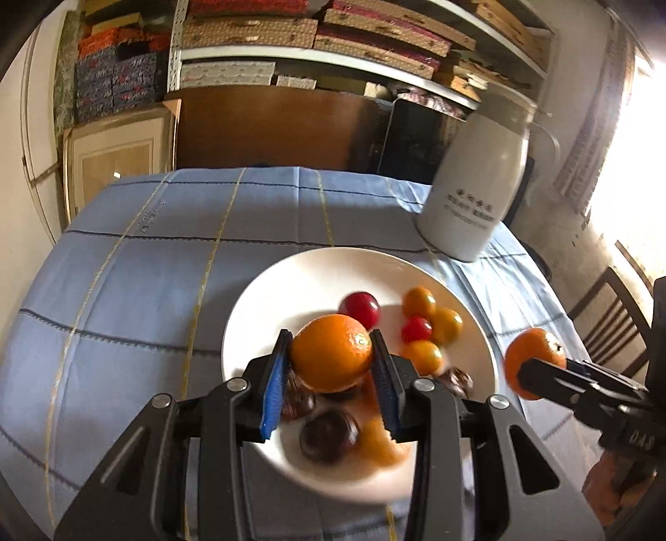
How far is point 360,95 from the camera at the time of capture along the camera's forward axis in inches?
35.43

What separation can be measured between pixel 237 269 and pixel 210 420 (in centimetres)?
24.5

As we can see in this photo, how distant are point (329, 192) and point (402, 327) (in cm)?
30.8

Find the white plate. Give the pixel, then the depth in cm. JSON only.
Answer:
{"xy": [316, 275], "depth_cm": 27.6}

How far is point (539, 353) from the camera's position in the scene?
10.4cm

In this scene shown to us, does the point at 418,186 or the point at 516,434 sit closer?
the point at 516,434

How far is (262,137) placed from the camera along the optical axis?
909 millimetres

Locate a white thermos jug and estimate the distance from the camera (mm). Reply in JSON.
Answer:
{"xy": [475, 196], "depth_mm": 325}

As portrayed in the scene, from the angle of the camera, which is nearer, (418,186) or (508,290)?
(508,290)

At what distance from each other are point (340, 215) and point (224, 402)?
14.91 inches

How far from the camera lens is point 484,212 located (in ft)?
1.09

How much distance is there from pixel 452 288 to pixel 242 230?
30.8 centimetres

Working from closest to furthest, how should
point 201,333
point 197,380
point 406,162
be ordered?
point 197,380 → point 201,333 → point 406,162

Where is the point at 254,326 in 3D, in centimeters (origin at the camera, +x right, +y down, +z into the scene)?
(-6.5, 4.6, 21.5)

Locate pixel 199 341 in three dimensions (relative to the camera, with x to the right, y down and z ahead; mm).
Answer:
(-122, 63, 213)

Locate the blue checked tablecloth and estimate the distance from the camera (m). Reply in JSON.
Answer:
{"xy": [146, 271], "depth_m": 0.253}

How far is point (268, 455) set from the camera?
128 mm

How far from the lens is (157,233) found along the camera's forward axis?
302 millimetres

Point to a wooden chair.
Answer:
[612, 329]

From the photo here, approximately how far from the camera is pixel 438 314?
0.25 meters

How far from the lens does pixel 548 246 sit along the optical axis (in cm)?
110.9
